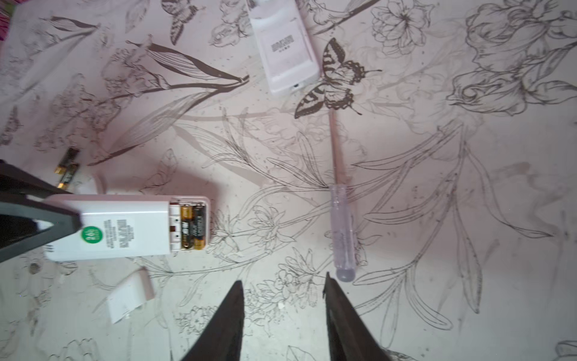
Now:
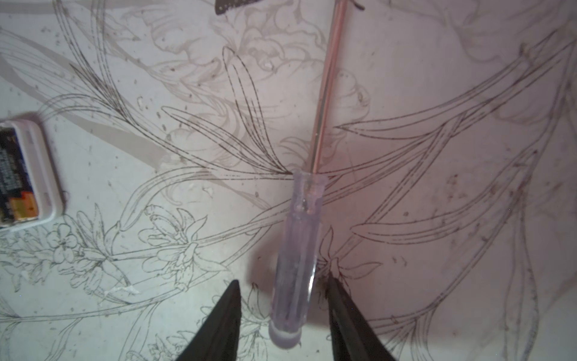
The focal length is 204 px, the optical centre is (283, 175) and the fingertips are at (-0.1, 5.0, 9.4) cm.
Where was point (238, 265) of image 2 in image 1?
[300, 238]
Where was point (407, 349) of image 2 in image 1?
[403, 291]
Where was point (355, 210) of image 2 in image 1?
[364, 206]
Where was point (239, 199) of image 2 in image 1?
[302, 201]
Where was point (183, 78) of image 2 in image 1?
[278, 145]
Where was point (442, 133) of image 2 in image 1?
[405, 166]
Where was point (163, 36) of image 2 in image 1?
[270, 128]
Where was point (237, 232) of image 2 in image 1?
[301, 219]
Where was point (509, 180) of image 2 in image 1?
[445, 188]
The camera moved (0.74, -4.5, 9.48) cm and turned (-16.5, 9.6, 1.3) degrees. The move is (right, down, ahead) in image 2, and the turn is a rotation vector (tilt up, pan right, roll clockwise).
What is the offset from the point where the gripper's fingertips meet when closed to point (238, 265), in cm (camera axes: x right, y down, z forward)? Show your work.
Match in image 1: (300, 238)
Lens distortion: small
Without the rotation = (300, 238) rotated by (16.5, -9.6, -1.3) degrees = (266, 177)
Parallax in y = 177 - 265 = -88 px
Pixels from centre = 177 - 175 = 2 px
Depth = (focal length * move down - pixels from centre * move ahead) / parallax = (204 * (-4.5) - 2 * 9.48) / (-88) = (-918 - 18.96) / (-88) = -936.96 / (-88) = 10.6 cm
Right of the camera: about -2.4 cm
Down from the camera: about 4.4 cm
Offset = (right, down, depth) - fingertips = (-2.4, 4.4, 10.6) - (-0.1, 5.0, 9.4) = (-2.3, -0.6, 1.2) cm
If I closed now, would that point be between the fingertips? maybe
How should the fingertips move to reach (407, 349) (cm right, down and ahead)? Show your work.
Match in image 1: (403, 291)
Lens distortion: small
Without the rotation = (403, 291) rotated by (16.5, -9.6, -1.3) degrees = (353, 215)
Parallax in y = 215 - 349 = -134 px
Pixels from centre = 215 - 175 = 40 px
Depth = (focal length * move down - pixels from centre * move ahead) / parallax = (204 * (-4.5) - 40 * 9.48) / (-134) = (-918 - 379.2) / (-134) = -1297.2 / (-134) = 9.7 cm
Right of the camera: about 5.9 cm
Down from the camera: about 7.8 cm
Offset = (right, down, depth) - fingertips = (5.9, 7.8, 9.7) - (-0.1, 5.0, 9.4) = (6.0, 2.8, 0.3) cm
If I closed now, would that point be between the fingertips? no
